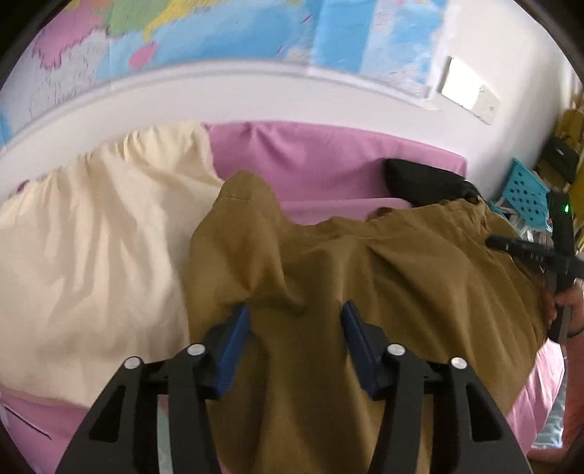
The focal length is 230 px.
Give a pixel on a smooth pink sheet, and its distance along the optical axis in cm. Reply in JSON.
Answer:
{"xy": [328, 153], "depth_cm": 27.4}

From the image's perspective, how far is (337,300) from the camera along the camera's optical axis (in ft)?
0.34

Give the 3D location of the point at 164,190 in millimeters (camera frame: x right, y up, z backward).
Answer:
(-78, 39, -122)

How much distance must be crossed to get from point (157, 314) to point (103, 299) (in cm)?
2.8

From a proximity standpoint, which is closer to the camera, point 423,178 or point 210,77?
point 210,77

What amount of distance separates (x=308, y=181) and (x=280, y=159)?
51 millimetres

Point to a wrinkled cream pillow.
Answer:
(91, 237)

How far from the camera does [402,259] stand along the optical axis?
12.9 centimetres

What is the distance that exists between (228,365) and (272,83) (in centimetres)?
26.7

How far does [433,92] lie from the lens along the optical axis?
0.24 metres

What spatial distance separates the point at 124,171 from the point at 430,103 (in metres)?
0.43

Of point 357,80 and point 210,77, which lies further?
point 357,80

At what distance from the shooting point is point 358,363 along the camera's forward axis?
77 mm

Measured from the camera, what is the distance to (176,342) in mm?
86

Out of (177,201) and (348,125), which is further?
(348,125)

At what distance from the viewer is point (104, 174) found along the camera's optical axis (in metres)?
0.10

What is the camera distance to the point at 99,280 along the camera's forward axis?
7.4 centimetres

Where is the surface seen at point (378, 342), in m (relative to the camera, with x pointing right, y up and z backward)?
(0.034, -0.034, -0.076)

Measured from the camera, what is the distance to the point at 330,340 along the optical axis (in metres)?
0.09
